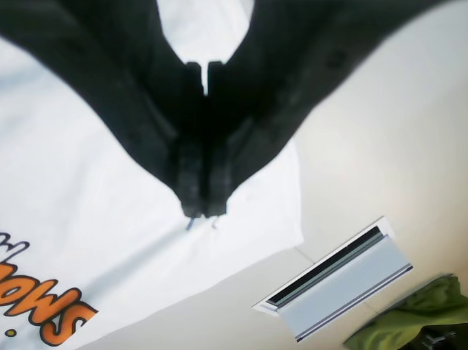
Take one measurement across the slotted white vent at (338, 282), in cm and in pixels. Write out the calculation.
Real span ≈ 25.0 cm
Endpoints: (284, 320), (395, 244)
Apparent span = sqrt((395 - 284)^2 + (320 - 244)^2) = 135 px
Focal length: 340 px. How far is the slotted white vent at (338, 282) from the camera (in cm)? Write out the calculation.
Depth = focal length * real span / apparent span = 340 * 25.0 / 135 = 63.0 cm
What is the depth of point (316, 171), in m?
0.394
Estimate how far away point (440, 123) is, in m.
0.426
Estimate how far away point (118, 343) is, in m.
0.462
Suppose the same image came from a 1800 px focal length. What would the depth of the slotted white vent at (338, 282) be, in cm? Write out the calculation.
Depth = focal length * real span / apparent span = 1800 * 25.0 / 135 = 333.3 cm
